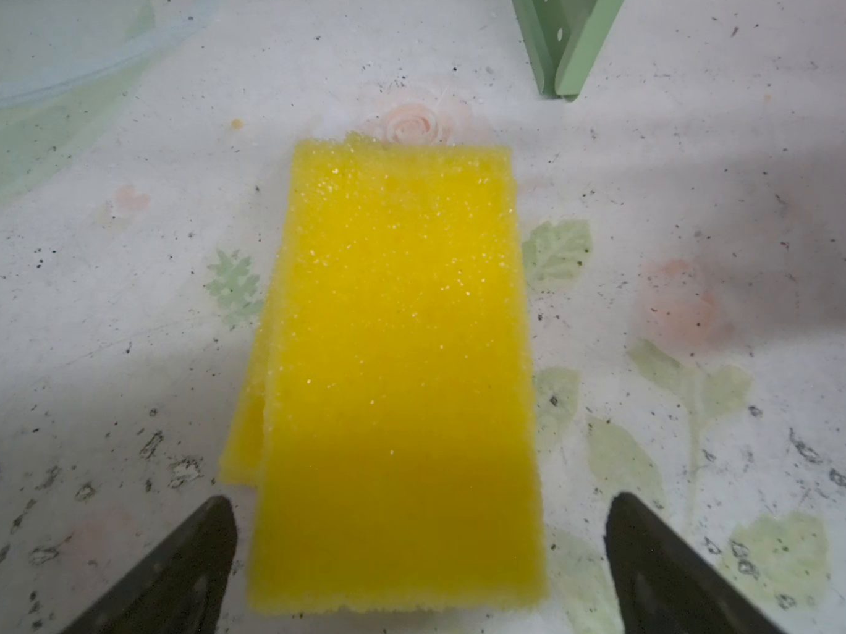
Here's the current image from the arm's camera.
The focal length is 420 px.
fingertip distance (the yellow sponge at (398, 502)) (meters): 0.007
